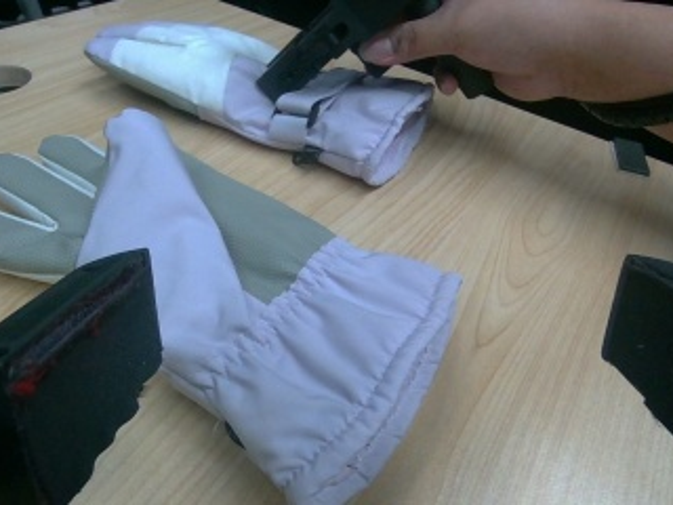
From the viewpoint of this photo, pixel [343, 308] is 18 centimeters away.
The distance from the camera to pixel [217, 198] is 22 centimeters.
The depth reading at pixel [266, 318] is 17 centimeters.
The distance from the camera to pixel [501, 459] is 17 centimeters.
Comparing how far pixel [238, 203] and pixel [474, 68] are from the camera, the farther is pixel [474, 68].
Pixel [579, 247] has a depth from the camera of 26 centimeters.
